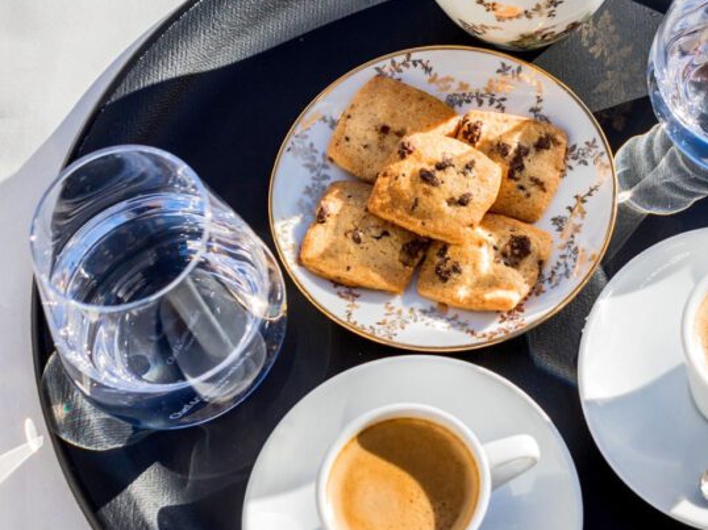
the white dessert plate real width - 13 centimetres
camera-to-round black tray distance - 65 centimetres
